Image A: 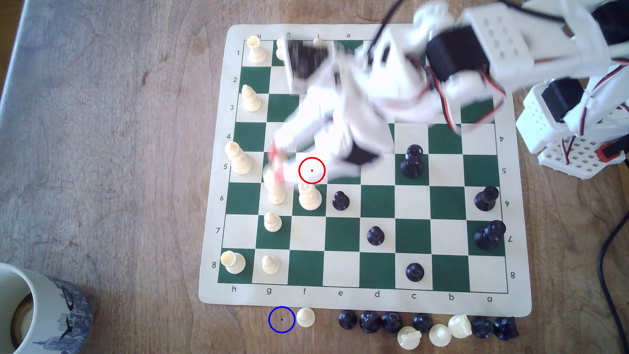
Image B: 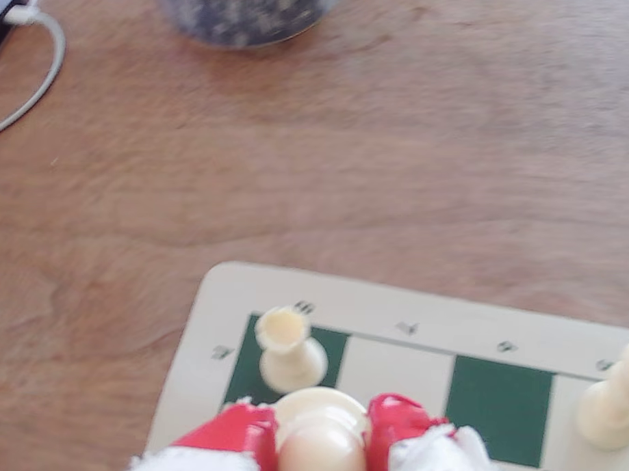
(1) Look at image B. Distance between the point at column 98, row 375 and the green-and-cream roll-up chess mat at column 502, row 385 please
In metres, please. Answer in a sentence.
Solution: The distance is about 0.146 m.
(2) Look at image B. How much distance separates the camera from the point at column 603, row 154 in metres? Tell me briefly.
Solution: Looks like 0.335 m.
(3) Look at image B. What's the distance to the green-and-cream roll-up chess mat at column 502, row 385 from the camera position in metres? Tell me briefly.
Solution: Somewhere near 0.286 m.
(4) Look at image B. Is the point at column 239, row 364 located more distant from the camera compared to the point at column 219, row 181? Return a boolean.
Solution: false
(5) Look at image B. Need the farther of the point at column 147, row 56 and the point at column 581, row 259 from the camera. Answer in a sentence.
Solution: That would be the point at column 147, row 56.
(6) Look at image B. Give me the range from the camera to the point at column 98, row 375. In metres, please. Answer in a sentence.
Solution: It's 0.302 m away.
